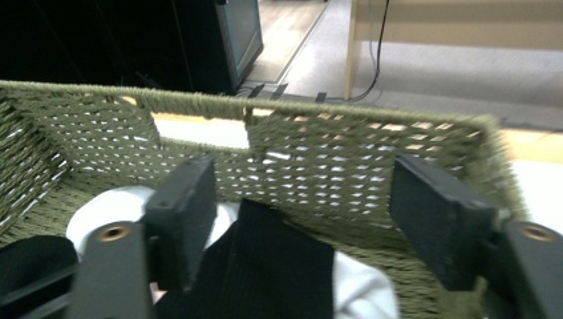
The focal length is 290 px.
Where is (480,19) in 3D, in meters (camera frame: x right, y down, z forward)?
(0.790, -0.557, 1.130)

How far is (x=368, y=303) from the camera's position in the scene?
183mm

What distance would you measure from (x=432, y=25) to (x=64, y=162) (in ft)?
4.457

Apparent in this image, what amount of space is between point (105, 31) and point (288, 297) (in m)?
1.423

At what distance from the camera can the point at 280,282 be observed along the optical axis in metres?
0.198

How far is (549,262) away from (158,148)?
24.7cm

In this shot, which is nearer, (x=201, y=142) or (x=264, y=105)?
(x=264, y=105)

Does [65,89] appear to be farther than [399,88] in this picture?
No

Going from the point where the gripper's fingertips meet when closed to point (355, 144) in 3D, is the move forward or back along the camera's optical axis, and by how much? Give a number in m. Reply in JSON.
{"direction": "forward", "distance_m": 0.074}

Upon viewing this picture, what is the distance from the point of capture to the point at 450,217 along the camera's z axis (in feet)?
0.238

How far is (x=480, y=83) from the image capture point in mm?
1564

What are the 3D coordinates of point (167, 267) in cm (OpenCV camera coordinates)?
(-2.8, 2.7, 7.3)

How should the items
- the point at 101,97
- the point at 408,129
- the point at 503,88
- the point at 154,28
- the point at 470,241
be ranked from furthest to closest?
1. the point at 503,88
2. the point at 154,28
3. the point at 101,97
4. the point at 408,129
5. the point at 470,241

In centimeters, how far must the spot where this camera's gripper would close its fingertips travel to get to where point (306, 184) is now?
11.7

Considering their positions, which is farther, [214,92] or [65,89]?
[214,92]

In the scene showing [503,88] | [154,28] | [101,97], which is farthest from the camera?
[503,88]

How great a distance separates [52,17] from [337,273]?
139.4cm

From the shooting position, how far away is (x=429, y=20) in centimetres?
118.1

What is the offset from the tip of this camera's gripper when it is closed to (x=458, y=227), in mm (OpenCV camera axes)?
(35, 9, -41)

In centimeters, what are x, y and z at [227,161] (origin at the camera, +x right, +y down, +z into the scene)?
(-4.2, 0.1, 23.3)

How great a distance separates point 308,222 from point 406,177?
0.530 feet

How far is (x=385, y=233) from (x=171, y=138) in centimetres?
18.9

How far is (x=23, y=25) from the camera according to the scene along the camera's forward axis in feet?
3.281

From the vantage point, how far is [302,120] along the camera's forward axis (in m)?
0.184

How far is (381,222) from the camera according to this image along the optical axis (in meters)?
0.233

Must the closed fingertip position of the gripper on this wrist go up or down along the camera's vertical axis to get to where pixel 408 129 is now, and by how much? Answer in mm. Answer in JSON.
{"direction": "up", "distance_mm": 26}

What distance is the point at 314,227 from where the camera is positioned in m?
0.241
